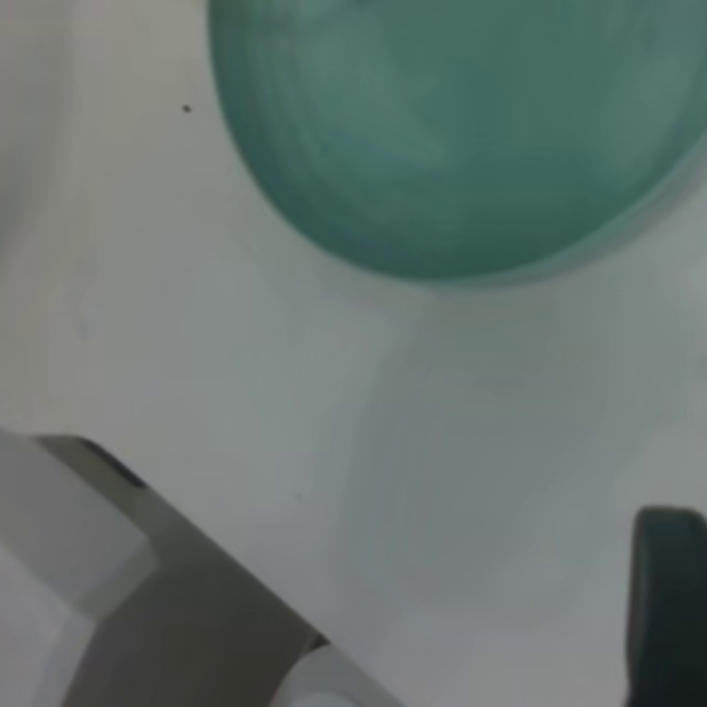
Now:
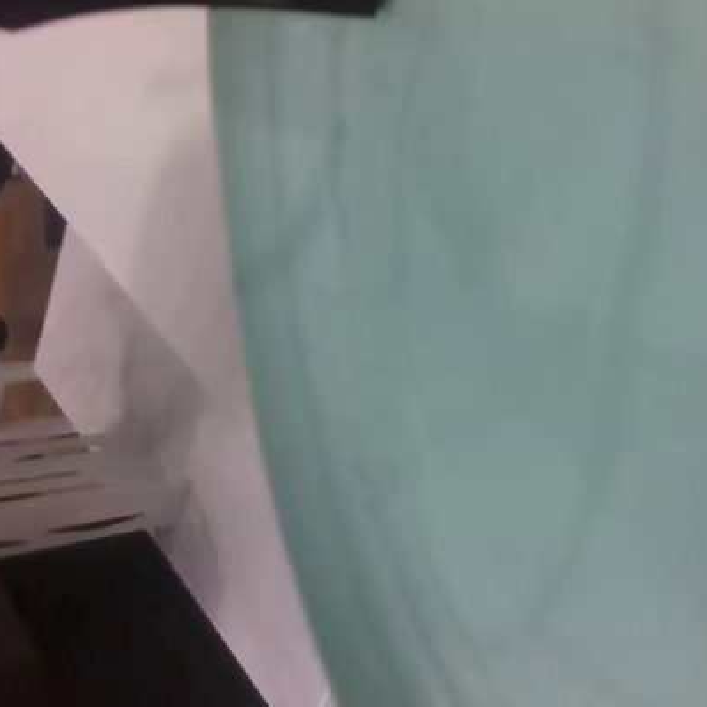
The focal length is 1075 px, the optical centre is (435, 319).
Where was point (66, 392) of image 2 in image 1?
out of view
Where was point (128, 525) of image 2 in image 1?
out of view
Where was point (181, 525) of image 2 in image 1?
out of view
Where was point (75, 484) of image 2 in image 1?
out of view
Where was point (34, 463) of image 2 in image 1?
out of view
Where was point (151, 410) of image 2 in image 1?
out of view
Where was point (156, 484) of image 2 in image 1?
out of view
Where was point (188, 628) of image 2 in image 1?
out of view
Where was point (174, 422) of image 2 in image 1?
out of view
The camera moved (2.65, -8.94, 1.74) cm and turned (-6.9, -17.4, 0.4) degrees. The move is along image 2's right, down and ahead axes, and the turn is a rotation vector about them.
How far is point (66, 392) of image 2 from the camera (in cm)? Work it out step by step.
In image 1: out of view, so can't triangulate
Depth by eye ≈ 141.1 cm
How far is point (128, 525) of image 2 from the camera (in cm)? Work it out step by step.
In image 1: out of view, so can't triangulate
Depth by eye ≈ 129.6 cm
